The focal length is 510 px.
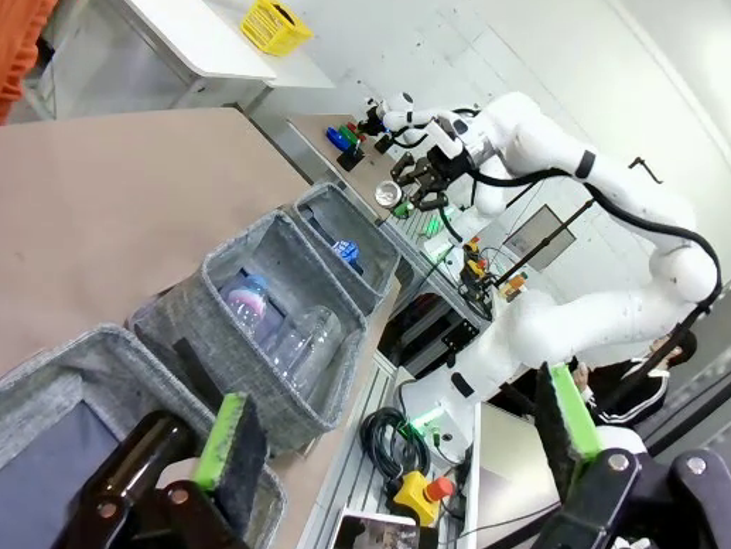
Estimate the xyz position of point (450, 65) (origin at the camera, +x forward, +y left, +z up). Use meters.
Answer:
(3.222, -0.570, 1.401)

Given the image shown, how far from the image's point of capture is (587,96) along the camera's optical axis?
3.07 m

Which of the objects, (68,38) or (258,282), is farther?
(68,38)

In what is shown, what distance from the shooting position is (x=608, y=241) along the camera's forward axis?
335.7 cm

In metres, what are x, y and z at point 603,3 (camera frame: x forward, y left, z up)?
(2.776, -1.557, 1.764)

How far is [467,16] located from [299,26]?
145.0 cm

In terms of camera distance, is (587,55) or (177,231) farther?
(587,55)

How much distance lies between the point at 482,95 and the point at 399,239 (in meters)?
1.71

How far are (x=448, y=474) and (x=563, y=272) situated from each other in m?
2.82

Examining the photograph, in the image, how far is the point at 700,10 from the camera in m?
1.98

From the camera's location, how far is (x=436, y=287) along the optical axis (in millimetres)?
2081

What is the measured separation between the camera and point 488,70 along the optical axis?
3172mm

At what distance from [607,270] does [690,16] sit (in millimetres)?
1889

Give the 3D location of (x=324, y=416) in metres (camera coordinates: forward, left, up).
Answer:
(0.544, 0.045, -0.155)

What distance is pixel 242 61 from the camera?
1.52 m

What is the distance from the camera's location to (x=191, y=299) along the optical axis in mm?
471

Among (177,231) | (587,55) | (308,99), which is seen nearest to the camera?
(177,231)

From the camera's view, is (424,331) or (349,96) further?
(349,96)

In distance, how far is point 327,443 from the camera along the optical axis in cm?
62.6

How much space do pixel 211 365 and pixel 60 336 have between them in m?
0.15

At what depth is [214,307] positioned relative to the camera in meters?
0.47

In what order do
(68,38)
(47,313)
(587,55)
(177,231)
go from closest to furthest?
(47,313)
(177,231)
(68,38)
(587,55)

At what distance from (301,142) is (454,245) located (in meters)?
0.77
